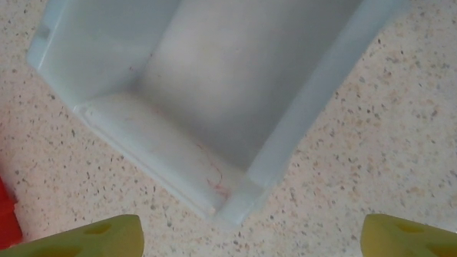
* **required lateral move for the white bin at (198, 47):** Left
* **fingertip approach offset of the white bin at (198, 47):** 5.0 in
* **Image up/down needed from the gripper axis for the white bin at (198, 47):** Up
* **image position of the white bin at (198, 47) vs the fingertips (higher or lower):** Higher
